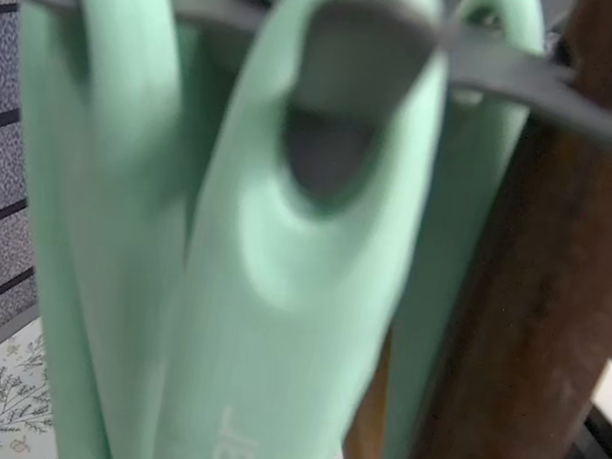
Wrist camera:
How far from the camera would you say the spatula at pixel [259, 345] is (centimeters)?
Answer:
about 5.0 centimeters
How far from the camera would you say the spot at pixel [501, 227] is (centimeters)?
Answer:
about 7.7 centimeters
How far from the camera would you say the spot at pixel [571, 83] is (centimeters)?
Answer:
about 7.1 centimeters
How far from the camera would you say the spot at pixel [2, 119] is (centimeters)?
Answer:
about 56.5 centimeters
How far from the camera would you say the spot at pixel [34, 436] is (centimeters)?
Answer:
about 48.4 centimeters
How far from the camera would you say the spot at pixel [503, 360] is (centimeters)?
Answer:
about 7.8 centimeters
